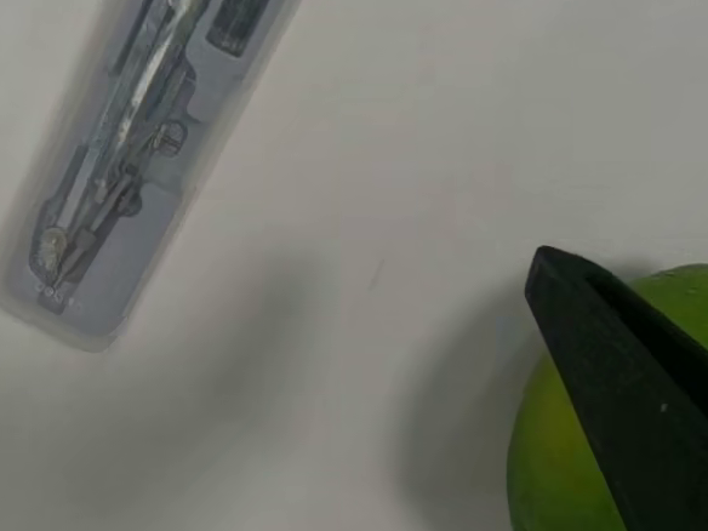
Between pixel (329, 189) and the case at (161, 92), what's the distance? Answer in a sentence.

The estimated distance from the case at (161, 92) to pixel (329, 189) is 4.9 centimeters.

distance pixel (195, 79) and pixel (109, 375)
Answer in a sentence.

The 3D distance between pixel (195, 79) and pixel (109, 375) comes to 8.5 centimeters.

How far from the camera would you say the case at (161, 92) is? Answer in a sentence.

Relative to the camera, the case at (161, 92) sits at a depth of 19.5 centimeters.

What's the range from the camera to pixel (309, 144)? Answer in a sentence.

In this image, the depth of pixel (309, 144) is roughly 20.1 centimeters.

Along the viewing direction, how far away is pixel (329, 189)? Answer in a sentence.

Pixel (329, 189) lies at roughly 20.4 centimeters from the camera.

How far are pixel (487, 314) and pixel (190, 190) from each other? Answer in a sentence.

The vector from pixel (487, 314) to pixel (190, 190) has a length of 8.4 centimeters.

